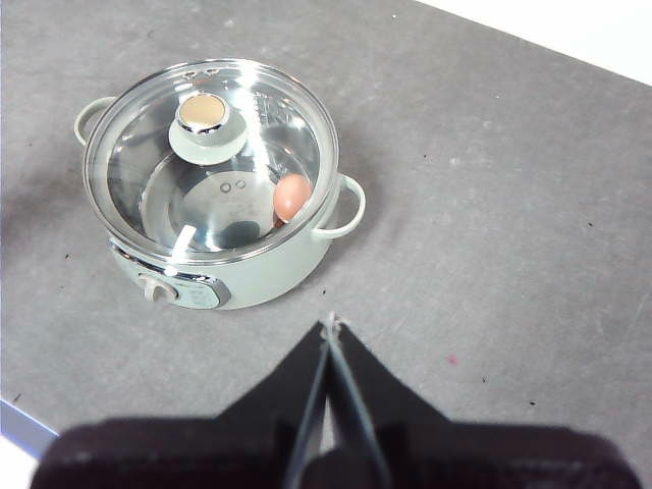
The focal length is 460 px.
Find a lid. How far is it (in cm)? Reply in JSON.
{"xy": [211, 143], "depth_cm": 39.1}
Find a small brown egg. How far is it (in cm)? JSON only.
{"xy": [292, 191], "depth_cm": 48.2}
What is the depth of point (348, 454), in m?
0.09
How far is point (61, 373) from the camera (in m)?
0.47
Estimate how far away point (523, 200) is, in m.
0.59
